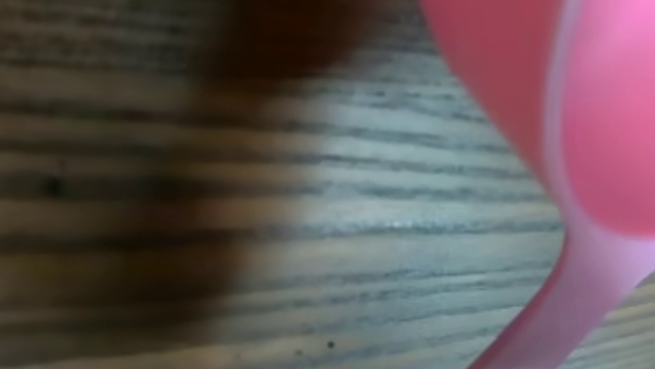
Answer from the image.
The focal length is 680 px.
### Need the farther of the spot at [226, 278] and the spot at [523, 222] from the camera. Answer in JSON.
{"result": "spot at [523, 222]"}

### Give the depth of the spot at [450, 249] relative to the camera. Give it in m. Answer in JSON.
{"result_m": 0.117}

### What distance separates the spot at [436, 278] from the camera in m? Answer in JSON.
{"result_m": 0.122}

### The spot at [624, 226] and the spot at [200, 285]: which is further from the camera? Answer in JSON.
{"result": "spot at [200, 285]"}

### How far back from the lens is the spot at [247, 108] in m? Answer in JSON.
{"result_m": 0.080}

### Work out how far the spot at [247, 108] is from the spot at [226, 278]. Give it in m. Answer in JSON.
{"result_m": 0.029}

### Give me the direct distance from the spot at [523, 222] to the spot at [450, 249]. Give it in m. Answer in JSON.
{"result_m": 0.016}

